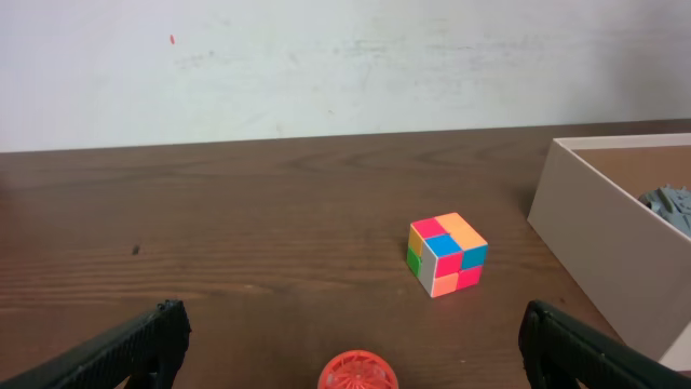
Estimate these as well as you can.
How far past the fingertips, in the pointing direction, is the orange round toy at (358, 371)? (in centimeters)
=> 8.4 cm
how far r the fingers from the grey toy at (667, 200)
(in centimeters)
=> 35.6 cm
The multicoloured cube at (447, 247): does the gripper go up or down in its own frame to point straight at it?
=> down
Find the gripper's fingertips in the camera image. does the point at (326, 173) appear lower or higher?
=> higher
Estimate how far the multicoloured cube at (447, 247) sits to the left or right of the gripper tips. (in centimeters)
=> right 8.3 cm
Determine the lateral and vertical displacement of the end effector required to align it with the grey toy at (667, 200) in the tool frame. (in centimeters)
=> right 28.4 cm, down 6.8 cm
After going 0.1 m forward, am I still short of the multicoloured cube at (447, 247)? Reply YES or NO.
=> YES
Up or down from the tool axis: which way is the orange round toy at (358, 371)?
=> down
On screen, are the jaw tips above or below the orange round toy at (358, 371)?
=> above
